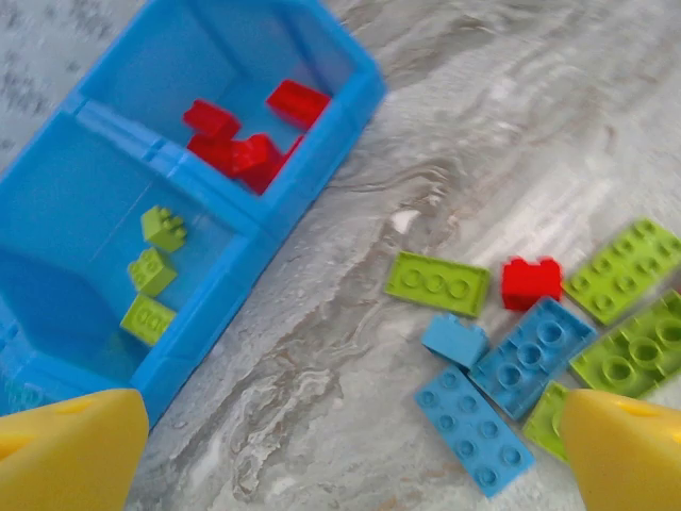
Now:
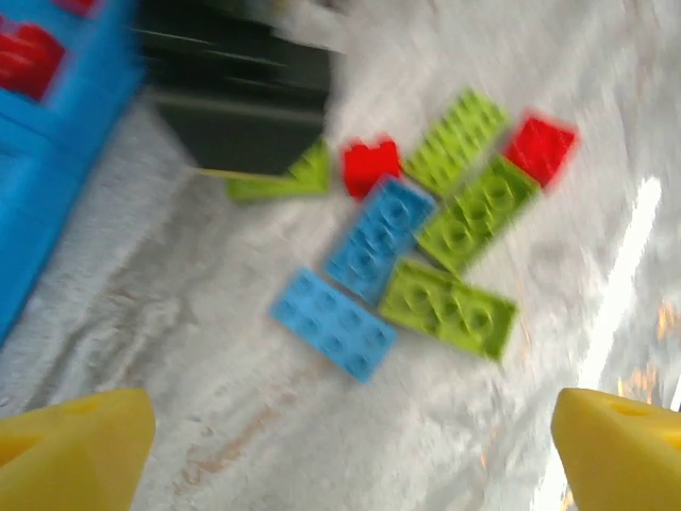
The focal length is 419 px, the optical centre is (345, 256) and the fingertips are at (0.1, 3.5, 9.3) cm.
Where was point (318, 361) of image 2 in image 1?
[450, 462]
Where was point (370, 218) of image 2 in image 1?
[523, 333]
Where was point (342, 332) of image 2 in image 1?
[477, 439]
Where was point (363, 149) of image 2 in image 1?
[522, 264]
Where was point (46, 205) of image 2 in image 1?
[246, 274]
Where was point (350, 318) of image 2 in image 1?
[489, 427]
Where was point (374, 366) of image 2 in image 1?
[503, 485]
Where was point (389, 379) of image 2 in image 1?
[523, 503]
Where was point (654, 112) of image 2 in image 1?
out of view
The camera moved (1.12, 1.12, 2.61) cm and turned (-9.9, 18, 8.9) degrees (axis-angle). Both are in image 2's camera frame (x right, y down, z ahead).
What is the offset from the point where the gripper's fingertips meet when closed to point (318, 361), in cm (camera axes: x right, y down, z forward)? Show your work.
In image 1: (450, 462)
Lens distortion: small, but the point shifts too little to triangulate reliably
Depth by eye ≈ 23.7 cm
Right of the camera = (x − centre x) × depth ÷ focal length = (318 − 345) × 23.7 ÷ 419 = -1.5 cm
Down from the camera = (y − centre y) × depth ÷ focal length = (361 − 256) × 23.7 ÷ 419 = 5.9 cm
From the fingertips = (right, down, depth) − fingertips = (-1.5, 5.9, 23.7) − (0.1, 3.5, 9.3) = (-1.6, 2.4, 14.4) cm
Between the fingers? no
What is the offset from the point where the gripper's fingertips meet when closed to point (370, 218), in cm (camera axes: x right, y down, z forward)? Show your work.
In image 1: (523, 333)
Lens distortion: small
Corrected for the turn = (523, 333) rotated by (9.9, -18, -8.9) degrees = (384, 240)
Shift in y = 240 − 218 = 22 px
Pixels from centre = 240 − 256 = -16 px
Depth = (focal length × move down − pixels from centre × move ahead) ÷ shift = (419 × 1.12 − (-16) × 2.61) ÷ 22 = (469.28 − (-41.76)) ÷ 22 = 511.04 ÷ 22 = 23.2 cm
Right of the camera = (x − centre x) × depth ÷ focal length = (370 − 345) × 23.2 ÷ 419 = 1.4 cm
Down from the camera = (y − centre y) × depth ÷ focal length = (218 − 256) × 23.2 ÷ 419 = -2.1 cm
From the fingertips = (right, down, depth) − fingertips = (1.4, -2.1, 23.2) − (0.1, 3.5, 9.3) = (1.3, -5.6, 13.9) cm
Between the fingers? no
